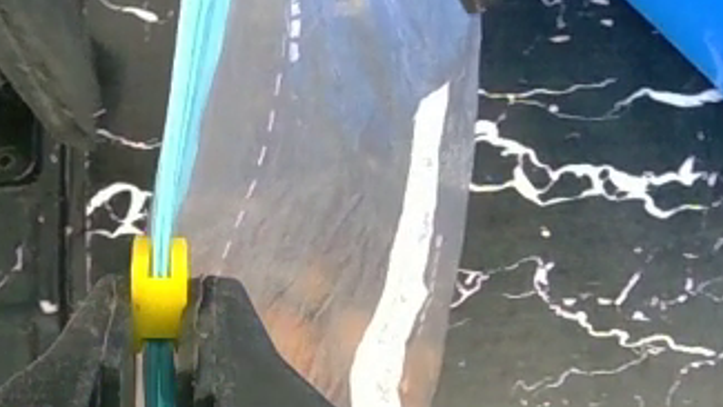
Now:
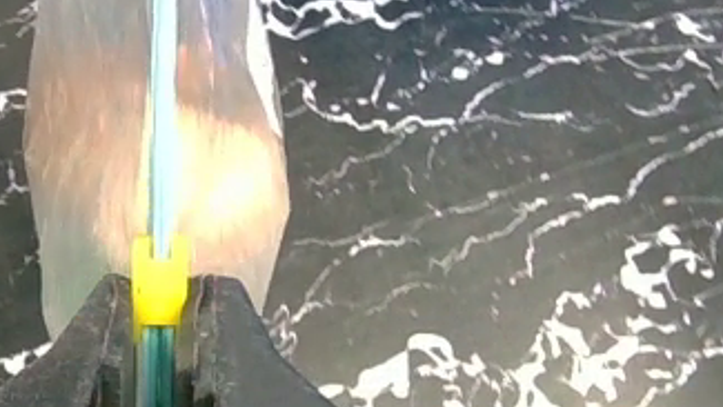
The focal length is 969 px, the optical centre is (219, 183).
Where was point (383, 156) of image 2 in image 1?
[613, 376]
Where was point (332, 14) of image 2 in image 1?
[593, 184]
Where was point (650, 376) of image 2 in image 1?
out of view
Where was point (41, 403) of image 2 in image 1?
on the gripper
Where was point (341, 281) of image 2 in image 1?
out of view
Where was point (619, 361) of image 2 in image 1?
out of view
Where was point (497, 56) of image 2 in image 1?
out of view
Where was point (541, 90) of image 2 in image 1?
out of view
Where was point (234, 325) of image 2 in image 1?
on the gripper
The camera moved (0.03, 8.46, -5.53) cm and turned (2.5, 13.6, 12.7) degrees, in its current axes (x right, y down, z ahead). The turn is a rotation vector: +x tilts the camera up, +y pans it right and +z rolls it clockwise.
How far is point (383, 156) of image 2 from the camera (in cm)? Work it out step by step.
Match in image 1: (613, 376)
Lens distortion: small
With the camera's turn undone = (613, 376) rotated by (-2.5, -13.6, -12.7) degrees = (402, 344)
Disparity in y = 344 - 156 = 188 px
Pixels from centre = 344 - 183 = 161 px
Depth = (focal length · move down - pixels from centre · move ahead) / disparity = (969 · 8.46 - 161 · (-5.53)) / 188 = (8197.74 - (-890.33)) / 188 = 9088.07 / 188 = 48.3 cm
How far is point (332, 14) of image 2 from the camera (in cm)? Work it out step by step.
Match in image 1: (593, 184)
Lens distortion: small
With the camera's turn undone = (593, 184) rotated by (-2.5, -13.6, -12.7) degrees = (345, 172)
Disparity in y = 172 - 14 = 158 px
Pixels from centre = 172 - 183 = -11 px
Depth = (focal length · move down - pixels from centre · move ahead) / disparity = (969 · 8.46 - (-11) · (-5.53)) / 158 = (8197.74 - 60.83) / 158 = 8136.91 / 158 = 51.5 cm
